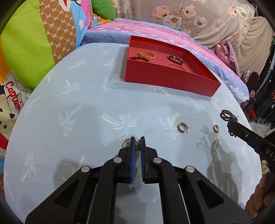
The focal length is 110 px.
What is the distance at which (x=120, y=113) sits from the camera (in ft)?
0.511

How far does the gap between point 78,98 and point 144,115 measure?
0.115 metres

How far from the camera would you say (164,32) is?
63.9cm

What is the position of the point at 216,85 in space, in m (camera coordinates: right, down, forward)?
(0.199, -0.066, 0.206)

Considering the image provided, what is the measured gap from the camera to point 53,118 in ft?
0.409

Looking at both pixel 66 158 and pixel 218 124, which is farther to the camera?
pixel 218 124

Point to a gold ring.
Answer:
(126, 142)

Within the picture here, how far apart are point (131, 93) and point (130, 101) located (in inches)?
0.80

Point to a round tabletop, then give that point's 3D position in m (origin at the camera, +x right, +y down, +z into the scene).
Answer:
(85, 106), at (-0.080, -0.008, 0.151)

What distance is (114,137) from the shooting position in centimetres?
13.1

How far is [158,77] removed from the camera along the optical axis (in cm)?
19.6

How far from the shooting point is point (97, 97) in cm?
16.6

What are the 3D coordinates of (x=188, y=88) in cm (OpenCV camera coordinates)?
(11.6, -5.4, 21.9)

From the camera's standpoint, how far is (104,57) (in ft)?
0.846

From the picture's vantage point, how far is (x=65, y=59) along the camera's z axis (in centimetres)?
23.5

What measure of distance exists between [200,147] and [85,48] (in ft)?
1.400

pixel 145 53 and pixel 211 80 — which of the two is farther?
pixel 145 53

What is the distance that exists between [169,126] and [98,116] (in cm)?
10.8

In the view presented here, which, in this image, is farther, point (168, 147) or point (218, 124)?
point (218, 124)
